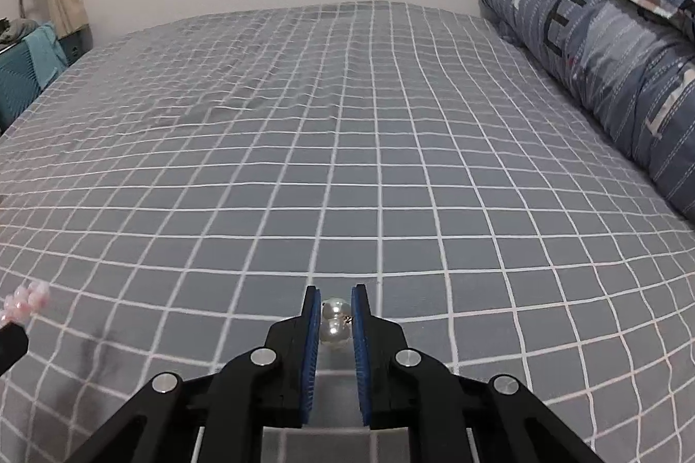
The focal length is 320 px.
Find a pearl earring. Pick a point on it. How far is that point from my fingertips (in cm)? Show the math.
Where the fingertips would meet: at (341, 306), depth ≈ 12.9 cm
Pearl earring: at (334, 323), depth ≈ 12.0 cm
Forward = object depth - fingertip depth = 12.0 - 12.9 = -0.9 cm
Right of the fingertips ≈ -0.3 cm
Down from the fingertips ≈ 0.4 cm
Straight-line distance = sqrt(forward^2 + right^2 + down^2) = sqrt((-0.9)^2 + (-0.3)^2 + 0.4^2) = 1.0 cm
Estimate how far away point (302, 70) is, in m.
0.56
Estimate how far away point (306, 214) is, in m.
0.28
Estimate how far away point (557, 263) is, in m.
0.22
